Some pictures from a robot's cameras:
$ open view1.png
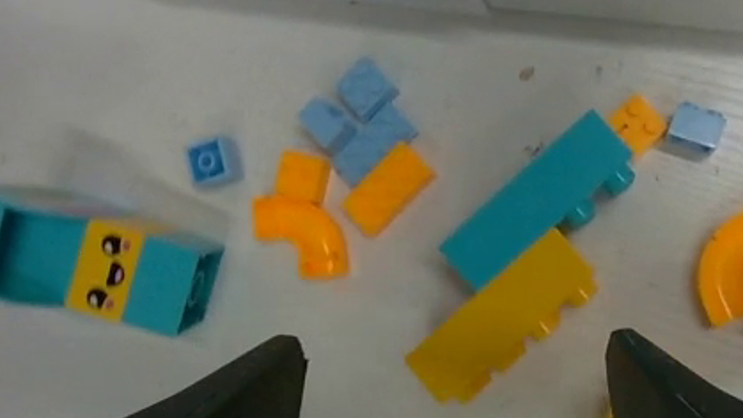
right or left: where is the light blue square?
Left
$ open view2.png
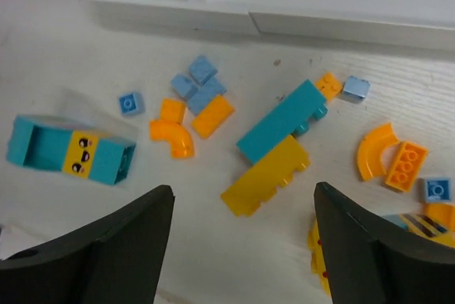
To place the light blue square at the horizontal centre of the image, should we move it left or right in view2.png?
Right
